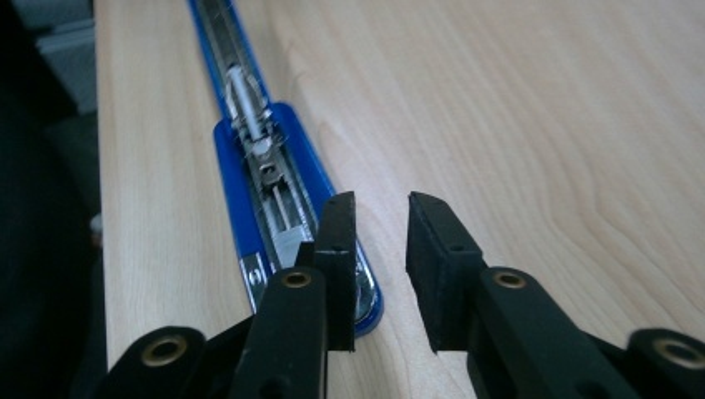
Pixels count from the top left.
Prompt: From where the camera stands, is the surface at <291, 255> or the surface at <57, 278> closer? Answer in a sentence.
Response: Between the surface at <57, 278> and the surface at <291, 255>, the nearer to the camera turns out to be the surface at <291, 255>.

Prompt: Work out how far the surface at <699, 100> is from the surface at <652, 30>. Answer in a sentence.
Response: In the real scene, the surface at <699, 100> and the surface at <652, 30> are separated by 6.0 cm, point to point.

Prompt: which one closer to camera, the surface at <652, 30> or the surface at <83, 29>? Answer in a sentence.
Response: Depth-wise, of the surface at <652, 30> and the surface at <83, 29>, the nearer is the surface at <652, 30>.

